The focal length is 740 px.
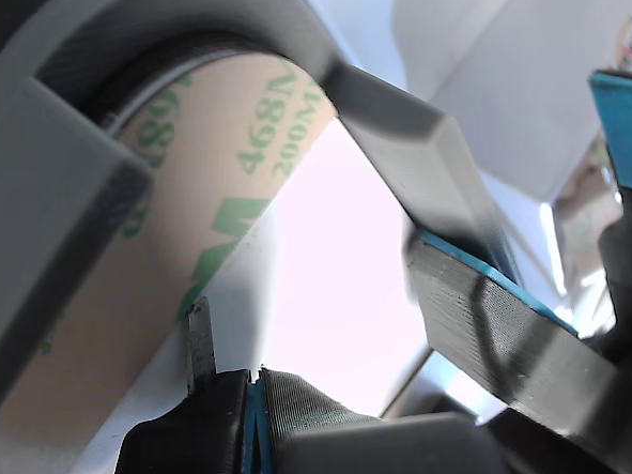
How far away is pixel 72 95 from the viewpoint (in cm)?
8.3

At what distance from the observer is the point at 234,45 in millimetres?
93

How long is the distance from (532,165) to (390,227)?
18.3 centimetres

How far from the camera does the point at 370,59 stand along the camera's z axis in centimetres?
28.9

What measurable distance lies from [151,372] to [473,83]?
0.258 meters

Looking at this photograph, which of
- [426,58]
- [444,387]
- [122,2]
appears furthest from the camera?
[426,58]

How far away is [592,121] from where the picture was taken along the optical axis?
304 mm

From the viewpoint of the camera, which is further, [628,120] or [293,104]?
[628,120]

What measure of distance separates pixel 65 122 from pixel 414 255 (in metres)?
0.094

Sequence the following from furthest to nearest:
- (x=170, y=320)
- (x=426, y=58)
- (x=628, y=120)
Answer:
(x=426, y=58) → (x=628, y=120) → (x=170, y=320)

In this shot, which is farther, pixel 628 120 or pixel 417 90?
pixel 417 90

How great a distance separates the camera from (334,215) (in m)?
0.128

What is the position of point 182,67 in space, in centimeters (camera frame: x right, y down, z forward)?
(-1.6, -2.1, 8.6)

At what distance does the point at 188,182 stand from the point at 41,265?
0.033 metres

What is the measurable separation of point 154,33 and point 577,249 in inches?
13.10

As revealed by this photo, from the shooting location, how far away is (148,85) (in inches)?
3.32

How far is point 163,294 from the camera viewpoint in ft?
0.337

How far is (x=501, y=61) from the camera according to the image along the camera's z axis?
0.331 meters

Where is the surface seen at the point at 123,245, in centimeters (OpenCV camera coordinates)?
(-2.5, 0.1, 9.2)

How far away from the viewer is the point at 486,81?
1.081 ft

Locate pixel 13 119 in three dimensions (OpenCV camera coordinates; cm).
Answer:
(-3.4, -1.3, 7.4)

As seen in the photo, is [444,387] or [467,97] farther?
[467,97]
